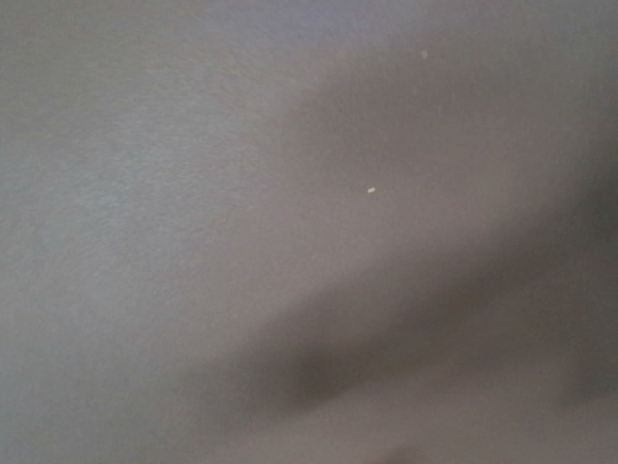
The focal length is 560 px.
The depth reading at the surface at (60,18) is 18.3 cm.
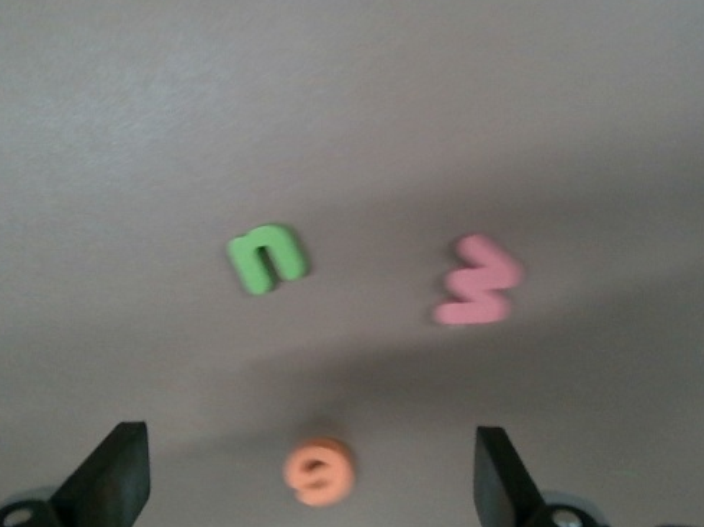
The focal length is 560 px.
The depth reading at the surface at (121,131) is 21.4 cm.
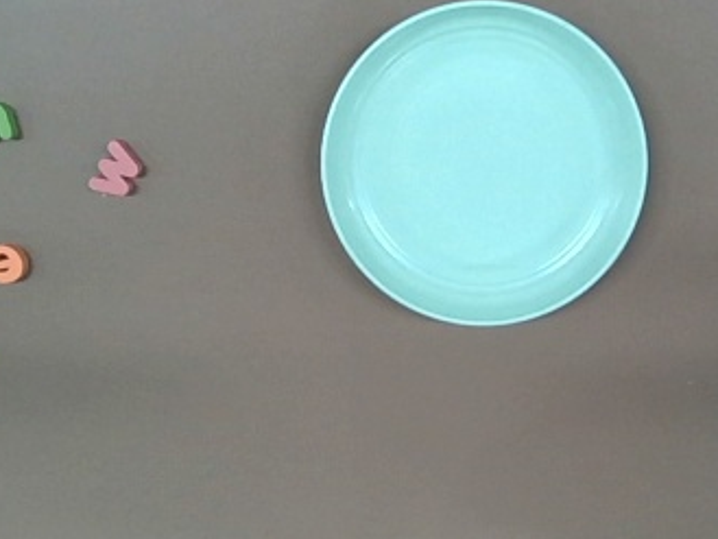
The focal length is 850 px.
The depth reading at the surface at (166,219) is 57.2 cm.
